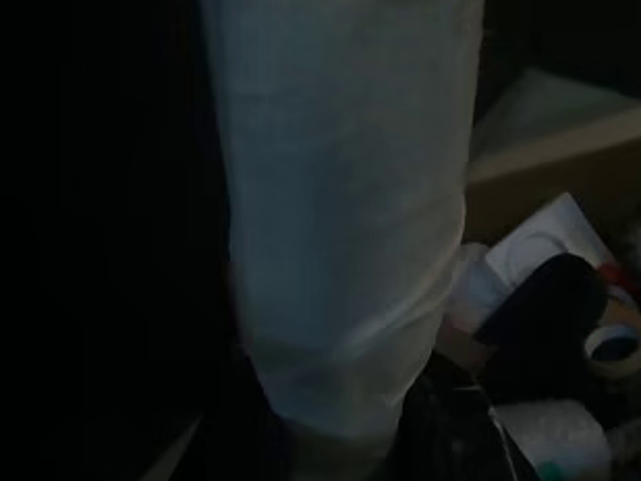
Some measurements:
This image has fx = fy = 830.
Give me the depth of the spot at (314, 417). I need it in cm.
Looks like 7.8cm.
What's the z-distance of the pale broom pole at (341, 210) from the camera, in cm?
The camera is 6.3cm from the pale broom pole at (341, 210).
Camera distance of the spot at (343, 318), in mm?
The spot at (343, 318) sits about 70mm away.
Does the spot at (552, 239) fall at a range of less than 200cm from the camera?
Yes
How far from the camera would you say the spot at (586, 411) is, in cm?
The spot at (586, 411) sits about 61.1cm away.
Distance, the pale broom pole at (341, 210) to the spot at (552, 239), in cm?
Close to 70.4cm.
